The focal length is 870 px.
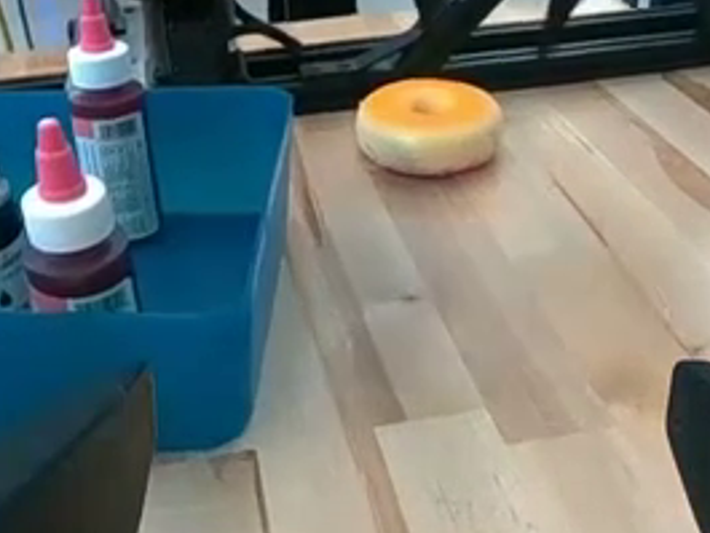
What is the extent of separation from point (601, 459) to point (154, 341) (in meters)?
0.16

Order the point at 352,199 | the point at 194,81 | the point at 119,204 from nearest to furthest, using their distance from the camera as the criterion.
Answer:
the point at 119,204 < the point at 352,199 < the point at 194,81

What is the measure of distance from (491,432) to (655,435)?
5.9 cm

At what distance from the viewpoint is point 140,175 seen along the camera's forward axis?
41.1cm

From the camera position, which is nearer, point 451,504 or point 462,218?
point 451,504

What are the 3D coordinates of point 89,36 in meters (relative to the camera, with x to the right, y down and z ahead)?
(-0.118, -0.103, 0.381)

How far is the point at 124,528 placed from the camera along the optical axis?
0.314 feet

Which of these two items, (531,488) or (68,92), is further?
(68,92)

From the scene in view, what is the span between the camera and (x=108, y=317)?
27.2 cm

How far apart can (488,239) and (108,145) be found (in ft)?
0.61

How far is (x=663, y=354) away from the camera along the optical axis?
35.3 cm

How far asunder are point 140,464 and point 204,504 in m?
0.20

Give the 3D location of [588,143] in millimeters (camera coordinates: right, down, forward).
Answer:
(136, -72, 508)

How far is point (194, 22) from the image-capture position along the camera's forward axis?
20.09 inches

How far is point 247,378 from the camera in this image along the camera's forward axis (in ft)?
1.00

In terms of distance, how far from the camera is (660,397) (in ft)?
1.09

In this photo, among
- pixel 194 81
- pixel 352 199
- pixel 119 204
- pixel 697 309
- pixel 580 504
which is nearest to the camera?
pixel 580 504

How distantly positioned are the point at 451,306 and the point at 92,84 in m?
0.19

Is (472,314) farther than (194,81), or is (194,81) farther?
(194,81)

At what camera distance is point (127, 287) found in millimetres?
292

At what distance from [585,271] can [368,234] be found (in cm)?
10.6

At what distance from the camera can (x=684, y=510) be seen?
28.8 cm

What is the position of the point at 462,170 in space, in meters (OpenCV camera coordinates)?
(0.059, -0.054, 0.480)
